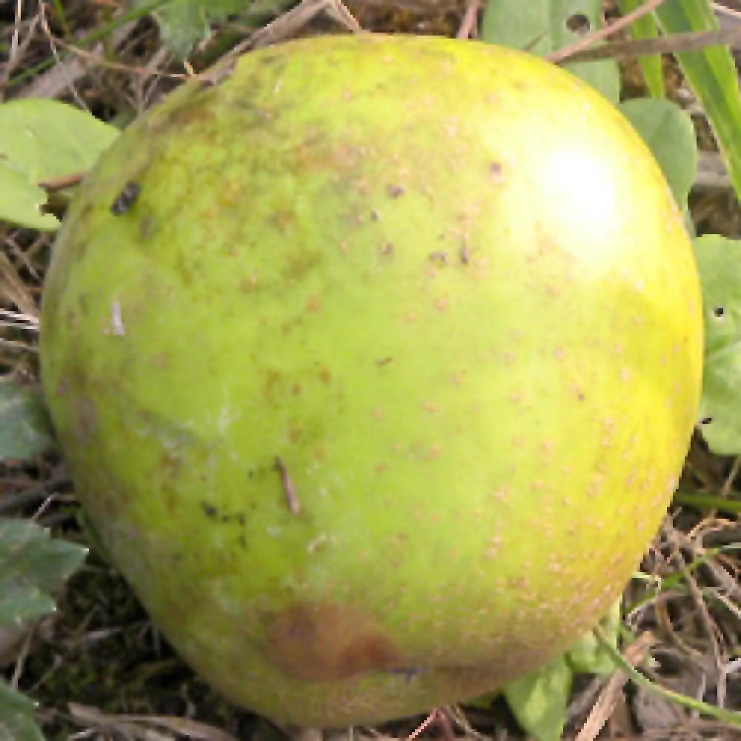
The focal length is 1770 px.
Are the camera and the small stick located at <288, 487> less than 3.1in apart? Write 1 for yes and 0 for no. 0
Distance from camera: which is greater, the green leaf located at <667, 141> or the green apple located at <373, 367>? The green leaf.
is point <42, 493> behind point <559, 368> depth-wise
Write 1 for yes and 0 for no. 1
